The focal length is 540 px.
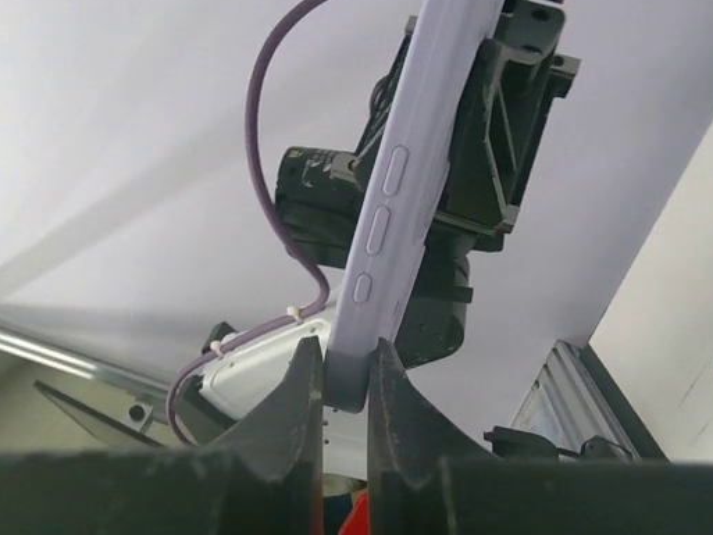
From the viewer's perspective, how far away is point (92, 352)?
88.3 cm

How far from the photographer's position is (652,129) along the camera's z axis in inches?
27.27

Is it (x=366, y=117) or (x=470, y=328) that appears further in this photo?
(x=470, y=328)

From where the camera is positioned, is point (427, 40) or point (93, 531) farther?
point (427, 40)

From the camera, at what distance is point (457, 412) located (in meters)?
0.860

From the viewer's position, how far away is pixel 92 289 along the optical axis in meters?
0.843

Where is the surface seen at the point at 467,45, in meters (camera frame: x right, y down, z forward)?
(0.025, -0.050, 0.123)

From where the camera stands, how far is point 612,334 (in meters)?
0.659

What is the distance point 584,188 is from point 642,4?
0.222m

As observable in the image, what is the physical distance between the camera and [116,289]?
2.753 ft

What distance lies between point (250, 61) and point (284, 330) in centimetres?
44.2

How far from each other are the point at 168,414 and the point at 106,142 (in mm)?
474

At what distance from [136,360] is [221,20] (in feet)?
1.761

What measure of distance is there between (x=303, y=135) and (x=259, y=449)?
0.687m

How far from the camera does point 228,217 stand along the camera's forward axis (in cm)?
78.2

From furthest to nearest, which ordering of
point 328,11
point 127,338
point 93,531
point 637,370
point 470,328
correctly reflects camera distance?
point 127,338, point 470,328, point 328,11, point 637,370, point 93,531

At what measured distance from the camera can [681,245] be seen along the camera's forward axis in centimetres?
58.4

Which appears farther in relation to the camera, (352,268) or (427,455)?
(352,268)

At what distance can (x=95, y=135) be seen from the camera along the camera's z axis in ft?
2.486

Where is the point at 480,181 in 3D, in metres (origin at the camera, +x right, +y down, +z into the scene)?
(0.044, -0.030, 0.192)

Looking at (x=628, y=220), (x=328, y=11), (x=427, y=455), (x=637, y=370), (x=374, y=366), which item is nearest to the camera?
(x=427, y=455)

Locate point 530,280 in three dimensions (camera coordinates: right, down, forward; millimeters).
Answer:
(248, 18, 775)

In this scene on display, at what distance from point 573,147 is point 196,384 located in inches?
21.79
